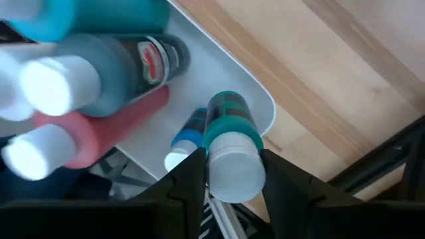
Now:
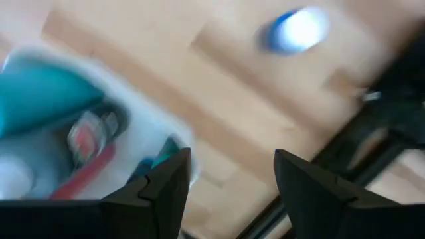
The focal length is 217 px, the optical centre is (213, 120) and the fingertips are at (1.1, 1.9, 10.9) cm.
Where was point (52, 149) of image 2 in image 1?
[122, 55]
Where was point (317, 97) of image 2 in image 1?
out of view
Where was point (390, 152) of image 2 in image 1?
out of view
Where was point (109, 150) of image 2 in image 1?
[164, 92]
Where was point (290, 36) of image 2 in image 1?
out of view
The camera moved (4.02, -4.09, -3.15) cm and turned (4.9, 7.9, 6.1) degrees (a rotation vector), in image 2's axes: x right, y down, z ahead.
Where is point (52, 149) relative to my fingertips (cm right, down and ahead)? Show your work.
In image 1: (122, 55)
Lens distortion: small
Corrected for the turn = (122, 55) rotated by (-4.9, -7.9, -6.1) degrees = (81, 83)
Shift in y = 83 - 149 = -66 px
Pixels from centre = 83 - 120 = -37 px
Depth = (focal length * move down - pixels from centre * move ahead) / shift = (217 * (-4.09) - (-37) * (-3.15)) / (-66) = (-887.53 - 116.55) / (-66) = -1004.08 / (-66) = 15.2 cm
Right of the camera = (x - centre x) * depth / focal length = (52 - 213) * 15.2 / 217 = -11.3 cm
Down from the camera = (y - centre y) * depth / focal length = (149 - 120) * 15.2 / 217 = 2.0 cm
Offset = (right, down, depth) - fingertips = (-11.3, 2.0, 15.2) - (1.1, 1.9, 10.9) = (-12.4, 0.1, 4.3) cm
Between the fingers? no
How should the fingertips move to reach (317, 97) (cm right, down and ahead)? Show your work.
In image 1: out of view, so can't triangulate
Estimated depth ≈ 26.6 cm
Right of the camera ≈ 12.9 cm
Down from the camera ≈ -2.9 cm
Offset = (right, down, depth) - fingertips = (12.9, -2.9, 26.6) - (1.1, 1.9, 10.9) = (11.8, -4.8, 15.7) cm
Between the fingers? no
